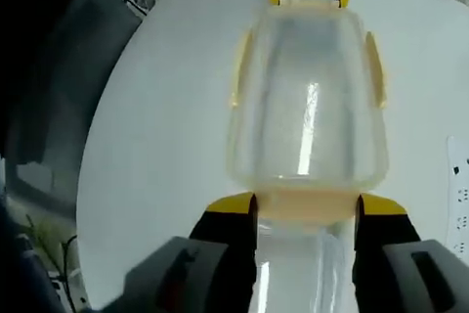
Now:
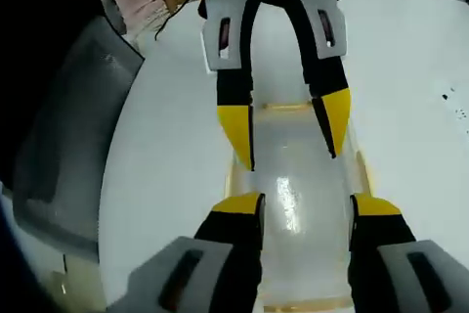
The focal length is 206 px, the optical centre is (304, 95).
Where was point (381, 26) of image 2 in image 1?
[418, 48]
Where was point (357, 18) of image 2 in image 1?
[393, 27]
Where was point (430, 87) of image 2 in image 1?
[444, 155]
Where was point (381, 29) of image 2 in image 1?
[417, 53]
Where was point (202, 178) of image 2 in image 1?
[160, 195]
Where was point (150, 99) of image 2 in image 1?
[130, 81]
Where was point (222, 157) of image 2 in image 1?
[181, 181]
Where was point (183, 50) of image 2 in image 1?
[176, 23]
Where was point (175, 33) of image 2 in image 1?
out of view
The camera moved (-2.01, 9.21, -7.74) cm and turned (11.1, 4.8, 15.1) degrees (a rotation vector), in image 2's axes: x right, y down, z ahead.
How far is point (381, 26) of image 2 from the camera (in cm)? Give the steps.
Match in image 1: (418, 48)
Lens distortion: too large to triangulate
Depth ≈ 43.4 cm
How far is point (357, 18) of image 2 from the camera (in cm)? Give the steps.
Match in image 1: (393, 27)
Lens distortion: too large to triangulate
Depth ≈ 45.6 cm
